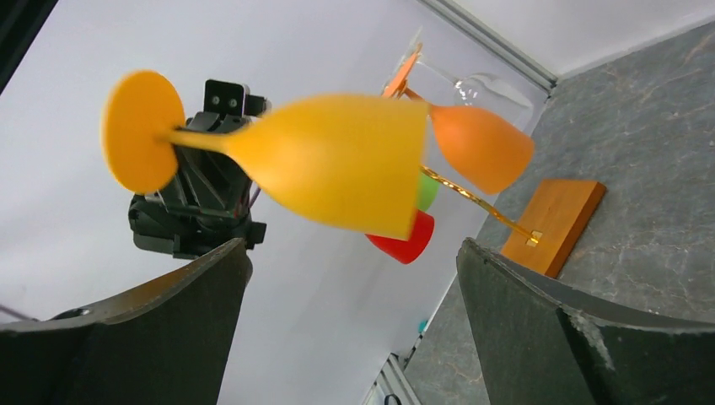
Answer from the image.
Along the gripper's axis, how far is the red cup ahead of the jaws? That'd be 19.1 centimeters.
Determine whether the red cup is positioned to the right of the gripper in the frame. yes
